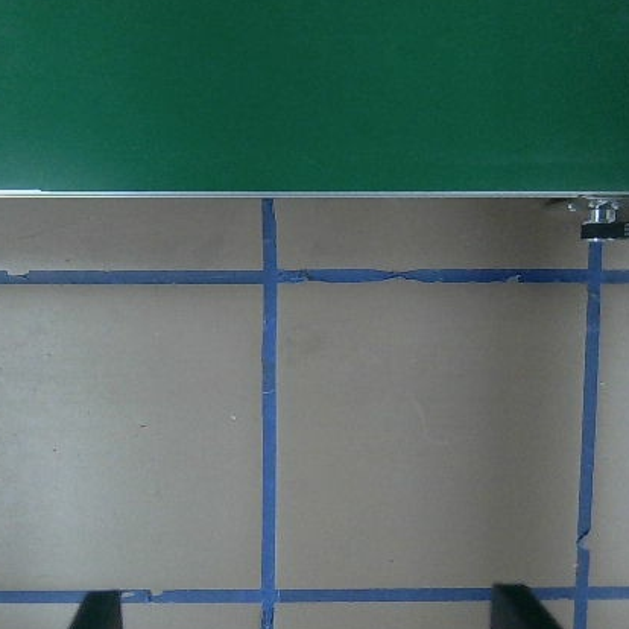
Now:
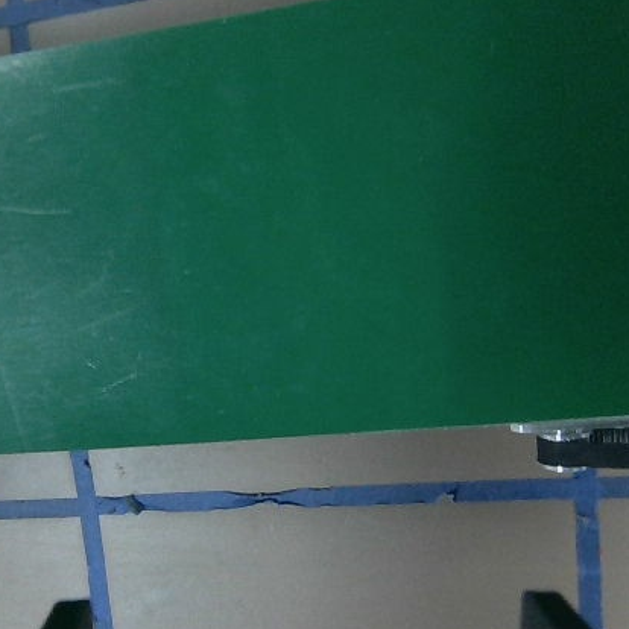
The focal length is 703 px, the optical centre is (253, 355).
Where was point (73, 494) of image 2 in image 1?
[260, 267]
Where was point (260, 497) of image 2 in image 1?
[394, 274]
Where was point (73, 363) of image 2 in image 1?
[336, 137]
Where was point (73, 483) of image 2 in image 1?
[261, 259]
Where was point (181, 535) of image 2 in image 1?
[336, 299]
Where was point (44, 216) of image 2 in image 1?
[330, 43]
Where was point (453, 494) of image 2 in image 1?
[518, 276]
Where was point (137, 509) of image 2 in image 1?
[306, 280]
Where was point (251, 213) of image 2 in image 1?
[458, 57]
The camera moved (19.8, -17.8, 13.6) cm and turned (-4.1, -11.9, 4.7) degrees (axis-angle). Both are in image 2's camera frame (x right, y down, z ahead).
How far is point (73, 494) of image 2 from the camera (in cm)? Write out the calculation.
Same point in image 1: (260, 267)
Lens distortion: small
Corrected for the turn = (260, 267) rotated by (4.1, 11.9, -4.7) degrees = (400, 206)
Parallax in x = 400 - 73 = 327 px
Pixels from centre = 400 - 253 = 147 px
Depth = (focal length * move right - pixels from centre * move ahead) / parallax = (703 * 19.8 - 147 * 13.6) / 327 = (13919.4 - 1999.2) / 327 = 11920.2 / 327 = 36.5 cm
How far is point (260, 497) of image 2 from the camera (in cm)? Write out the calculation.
Same point in image 1: (394, 274)
Lens distortion: small
Corrected for the turn = (394, 274) rotated by (4.1, 11.9, -4.7) degrees = (547, 197)
Parallax in y = 197 - 497 = -300 px
Pixels from centre = 197 - 355 = -158 px
Depth = (focal length * move down - pixels from centre * move ahead) / parallax = (703 * (-17.8) - (-158) * 13.6) / (-300) = (-12513.4 - (-2148.8)) / (-300) = -10364.6 / (-300) = 34.5 cm
